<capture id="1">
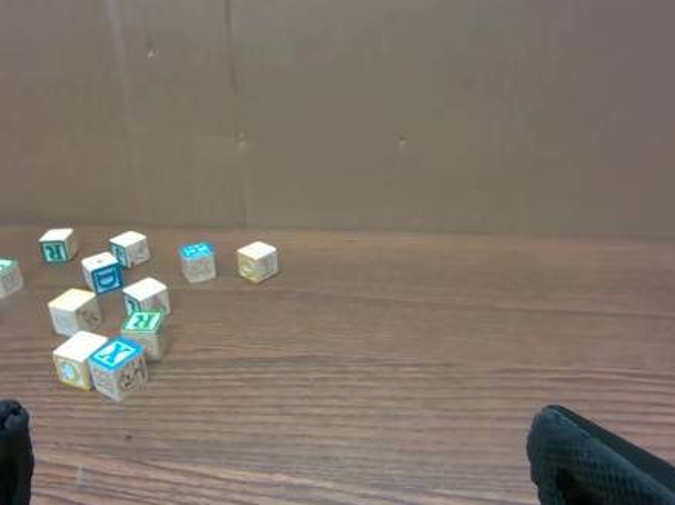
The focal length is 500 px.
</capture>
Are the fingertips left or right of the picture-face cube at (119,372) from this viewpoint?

right

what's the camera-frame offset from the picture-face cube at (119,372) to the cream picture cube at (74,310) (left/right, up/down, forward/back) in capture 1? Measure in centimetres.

6.4 left, 3.5 up, 7.3 forward

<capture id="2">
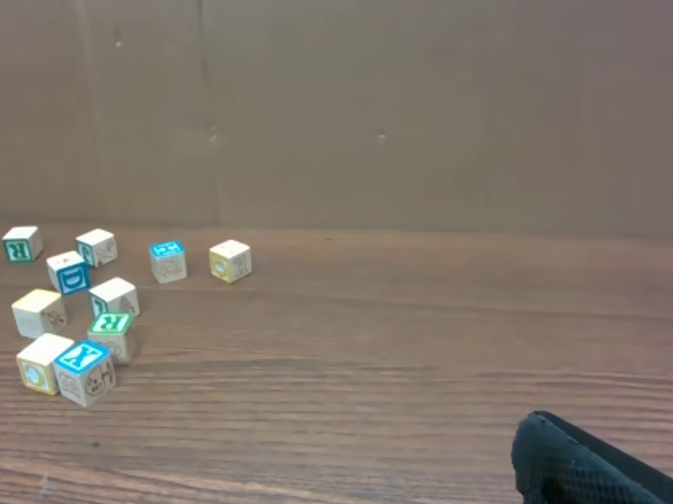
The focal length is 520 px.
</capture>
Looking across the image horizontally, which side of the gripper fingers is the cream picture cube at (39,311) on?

left

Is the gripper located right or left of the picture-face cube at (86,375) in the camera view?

right

